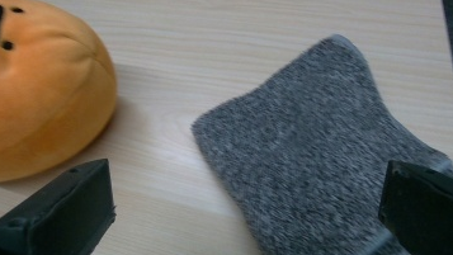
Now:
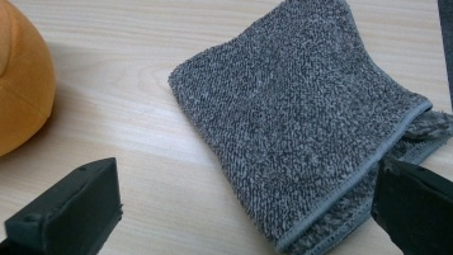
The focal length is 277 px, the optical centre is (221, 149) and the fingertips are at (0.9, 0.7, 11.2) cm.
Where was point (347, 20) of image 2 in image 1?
[365, 76]
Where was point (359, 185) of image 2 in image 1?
[383, 247]
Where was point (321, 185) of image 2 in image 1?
[345, 246]
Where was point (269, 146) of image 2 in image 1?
[292, 202]
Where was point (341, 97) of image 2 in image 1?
[363, 156]
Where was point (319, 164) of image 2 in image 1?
[342, 224]
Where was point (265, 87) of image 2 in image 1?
[286, 139]
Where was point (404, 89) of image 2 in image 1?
[423, 144]
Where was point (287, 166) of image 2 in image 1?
[311, 224]
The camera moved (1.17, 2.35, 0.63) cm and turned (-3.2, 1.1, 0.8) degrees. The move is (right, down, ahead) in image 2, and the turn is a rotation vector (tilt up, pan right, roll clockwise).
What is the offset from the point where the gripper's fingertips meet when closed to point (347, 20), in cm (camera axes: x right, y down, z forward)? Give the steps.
Same point in image 1: (365, 76)
Lens distortion: small
Corrected for the turn = (365, 76) rotated by (3.2, -1.1, -0.8) degrees = (359, 58)
Shift in y = 58 - 20 = 38 px
Pixels from centre = 58 - 149 = -91 px
Depth = (focal length · move down - pixels from centre · move ahead) / shift = (277 · 2.35 - (-91) · 0.63) / 38 = (650.95 - (-57.33)) / 38 = 708.28 / 38 = 18.6 cm
Right of the camera = (x - centre x) · depth / focal length = (347 - 221) · 18.6 / 277 = 8.5 cm
Down from the camera = (y - centre y) · depth / focal length = (20 - 149) · 18.6 / 277 = -8.7 cm
From the fingertips = (right, down, depth) - fingertips = (8.5, -8.7, 18.6) - (0.9, 0.7, 11.2) = (7.6, -9.4, 7.4) cm
Between the fingers? no
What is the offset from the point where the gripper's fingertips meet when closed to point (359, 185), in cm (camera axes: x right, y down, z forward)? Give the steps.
Same point in image 1: (383, 247)
Lens distortion: small
Corrected for the turn = (383, 247) rotated by (3.2, -1.1, -0.8) degrees = (374, 227)
Shift in y = 227 - 185 = 42 px
Pixels from centre = 227 - 149 = 78 px
Depth = (focal length · move down - pixels from centre · move ahead) / shift = (277 · 2.35 - 78 · 0.63) / 42 = (650.95 - 49.14) / 42 = 601.81 / 42 = 14.3 cm
Right of the camera = (x - centre x) · depth / focal length = (359 - 221) · 14.3 / 277 = 7.1 cm
Down from the camera = (y - centre y) · depth / focal length = (185 - 149) · 14.3 / 277 = 1.9 cm
From the fingertips = (right, down, depth) - fingertips = (7.1, 1.9, 14.3) - (0.9, 0.7, 11.2) = (6.2, 1.2, 3.1) cm
Between the fingers? no
